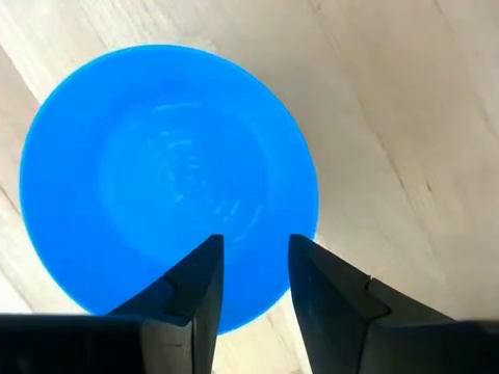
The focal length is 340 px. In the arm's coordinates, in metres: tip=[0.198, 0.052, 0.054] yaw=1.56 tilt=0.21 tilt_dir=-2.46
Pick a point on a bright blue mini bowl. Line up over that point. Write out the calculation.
Bright blue mini bowl: pixel (167, 161)
Going straight down, the gripper lands at: (264, 210)
Gap right in the image ~ -0.047 m
Gap up in the image ~ 0.023 m
Image right, in the arm's axes = (cos(yaw), sin(yaw)) = (cos(1.56), sin(1.56)) = (0.011, 1.000)
Image up, in the arm's axes = (-sin(yaw), cos(yaw)) = (-1.000, 0.011)
Move = gap right * image right + gap up * image up = -0.047 * (0.011, 1.000) + 0.023 * (-1.000, 0.011) = (-0.024, -0.047) m
New position = tip + move = (0.198, 0.052) + (-0.024, -0.047) = (0.174, 0.005) m
Distance to move = sqrt((-0.024)**2 + (-0.047)**2) = 0.053 m
Lined up before moving (within 0.02 m)? 0.053 >= 0.02, so no
